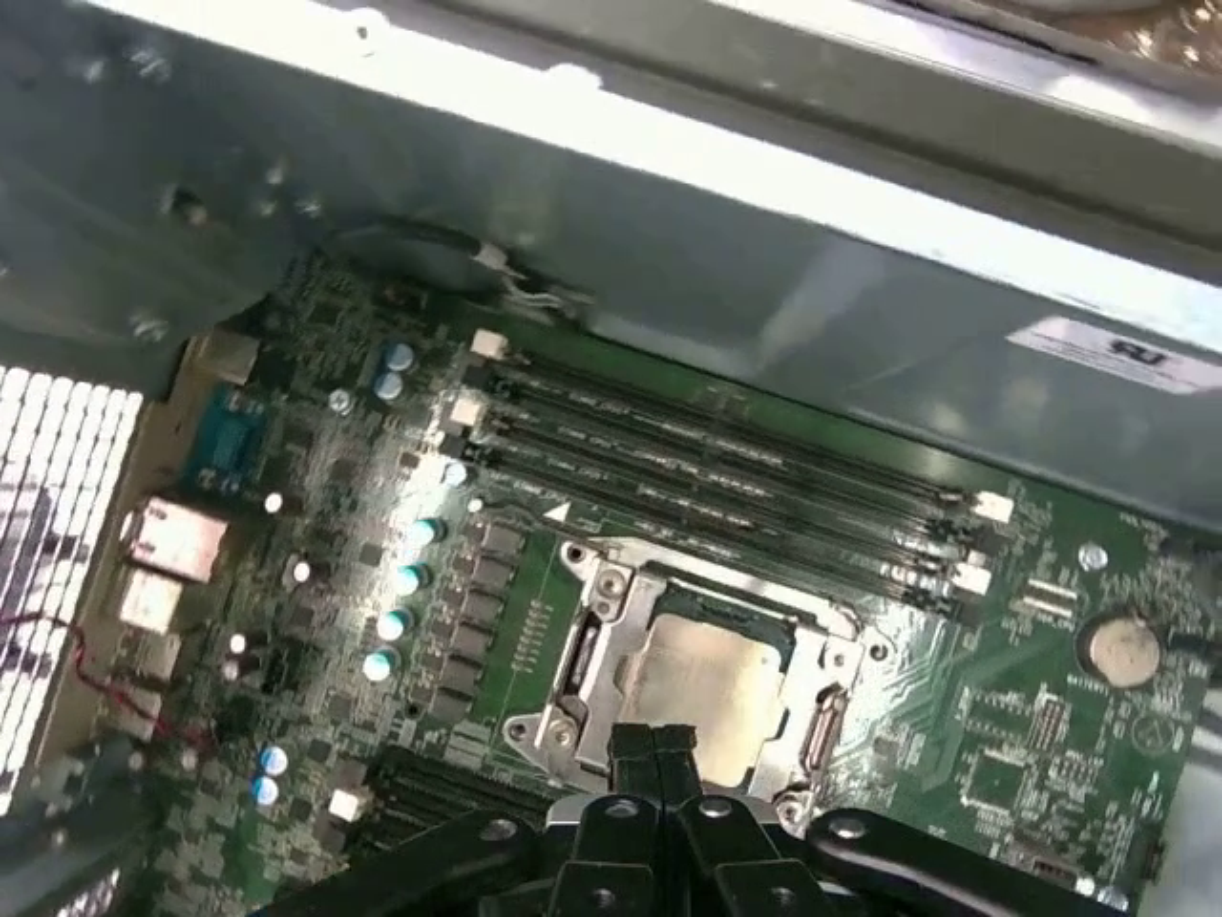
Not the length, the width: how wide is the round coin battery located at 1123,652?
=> Around 2 centimeters
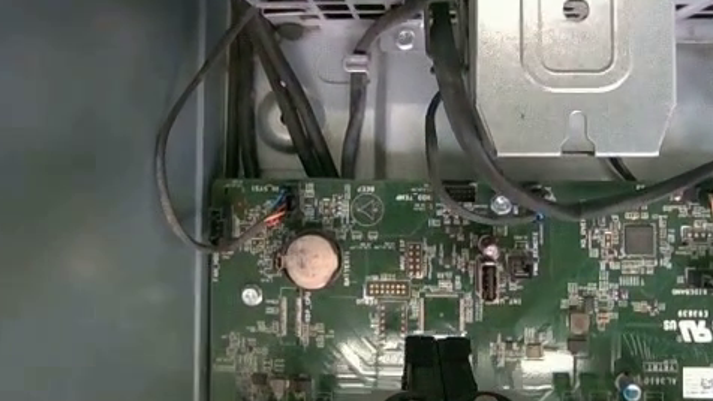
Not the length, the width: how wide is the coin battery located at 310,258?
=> Around 2 centimeters
